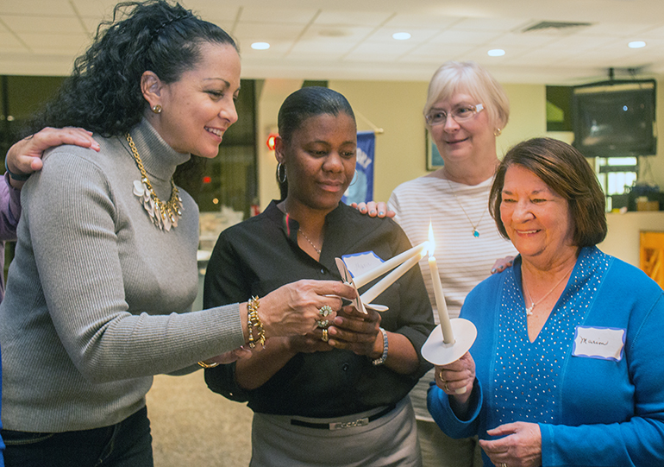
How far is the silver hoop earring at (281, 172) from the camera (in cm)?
164.6
